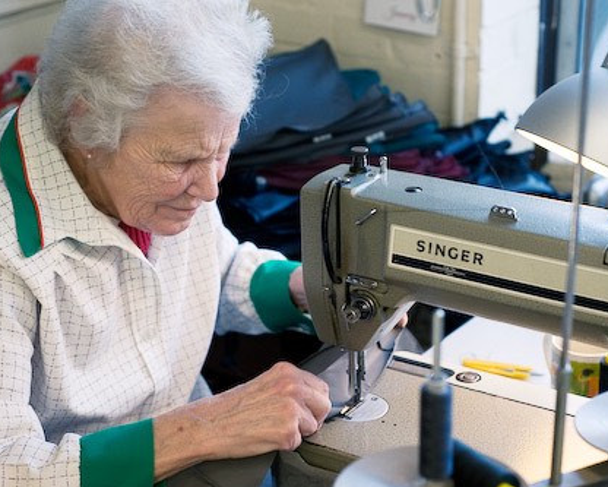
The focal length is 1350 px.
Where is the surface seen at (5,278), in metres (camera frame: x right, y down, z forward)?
(-0.36, 0.04, 1.64)

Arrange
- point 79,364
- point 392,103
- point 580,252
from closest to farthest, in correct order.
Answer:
1. point 580,252
2. point 79,364
3. point 392,103

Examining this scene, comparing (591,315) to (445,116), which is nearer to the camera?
(591,315)

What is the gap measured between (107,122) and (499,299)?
1.69 feet

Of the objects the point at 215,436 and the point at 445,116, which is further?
the point at 445,116

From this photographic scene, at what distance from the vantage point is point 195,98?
5.33 ft

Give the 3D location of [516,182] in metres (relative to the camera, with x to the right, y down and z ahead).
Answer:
(0.43, -0.12, 2.72)

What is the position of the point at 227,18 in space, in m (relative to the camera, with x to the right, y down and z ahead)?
(-0.10, -0.28, 1.68)

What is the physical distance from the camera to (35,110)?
175 cm

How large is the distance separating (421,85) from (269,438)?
1603 millimetres

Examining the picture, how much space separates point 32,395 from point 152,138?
14.8 inches

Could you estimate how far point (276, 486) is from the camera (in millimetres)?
1661

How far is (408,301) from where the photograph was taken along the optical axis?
1680 mm

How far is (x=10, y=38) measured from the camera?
343 centimetres

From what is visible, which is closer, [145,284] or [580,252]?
[580,252]

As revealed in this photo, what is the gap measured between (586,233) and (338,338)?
1.27 ft

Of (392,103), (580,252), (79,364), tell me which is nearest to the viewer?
(580,252)

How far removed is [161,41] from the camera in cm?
160

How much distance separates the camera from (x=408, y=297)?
167 centimetres

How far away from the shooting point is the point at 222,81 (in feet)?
5.36

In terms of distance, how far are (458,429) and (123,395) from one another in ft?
1.52

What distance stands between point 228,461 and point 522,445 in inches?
13.8

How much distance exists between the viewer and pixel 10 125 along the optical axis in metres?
1.77
